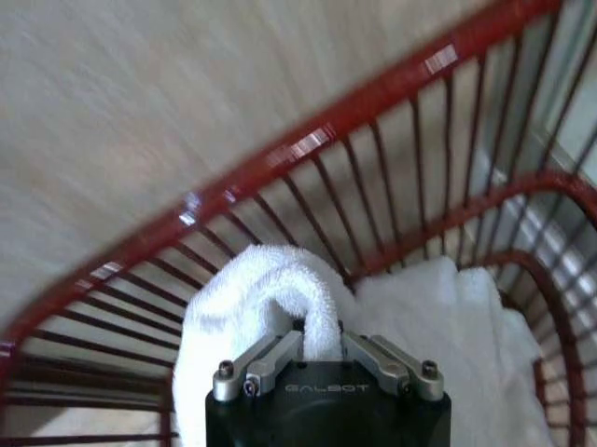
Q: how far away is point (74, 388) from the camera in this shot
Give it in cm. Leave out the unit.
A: 34.3
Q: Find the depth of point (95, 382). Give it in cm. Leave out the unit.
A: 36.2
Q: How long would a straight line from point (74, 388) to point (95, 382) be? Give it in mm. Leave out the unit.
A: 22
